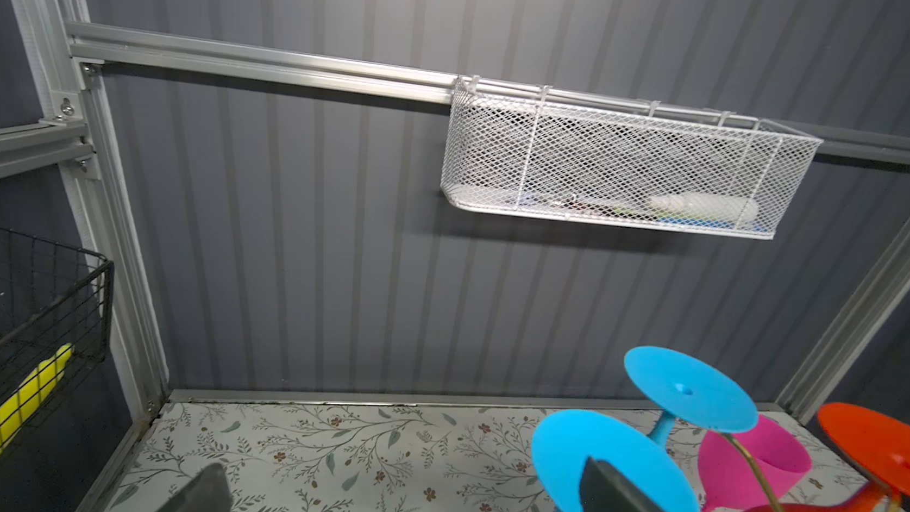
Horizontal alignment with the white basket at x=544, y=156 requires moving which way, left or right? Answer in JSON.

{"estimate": "right"}

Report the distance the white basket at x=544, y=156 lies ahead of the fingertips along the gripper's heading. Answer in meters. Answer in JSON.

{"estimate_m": 0.328}

